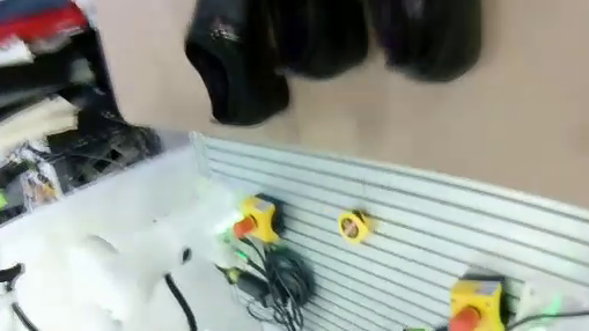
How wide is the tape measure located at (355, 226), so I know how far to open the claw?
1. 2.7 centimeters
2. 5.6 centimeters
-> 2
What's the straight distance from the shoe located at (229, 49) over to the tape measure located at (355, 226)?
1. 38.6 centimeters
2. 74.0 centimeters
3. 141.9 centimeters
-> 1
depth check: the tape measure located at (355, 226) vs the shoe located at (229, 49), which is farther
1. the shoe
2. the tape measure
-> 2
